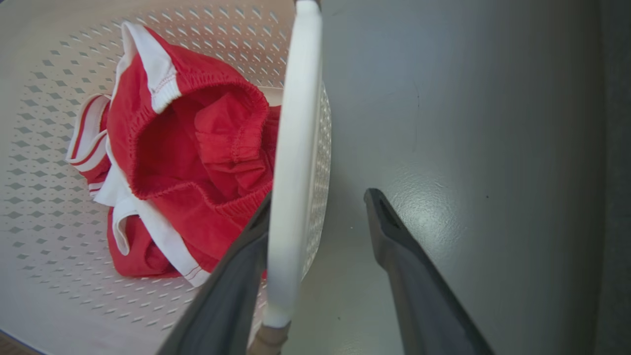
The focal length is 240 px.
Order pixel 216,238 and pixel 164,61 by distance to the camera: which is closest?
Pixel 164,61

Give me the range from the camera to pixel 551,95. Report lengths in centimetres.
17.8 centimeters

How far back from the lens is pixel 532,70, in centimetres?
19.0 centimeters

Need depth of pixel 122,145 from the camera. Report lengths in centimetres.
16.4 centimeters

From the camera, how far is pixel 552,73, in centimetres?
17.8 centimeters

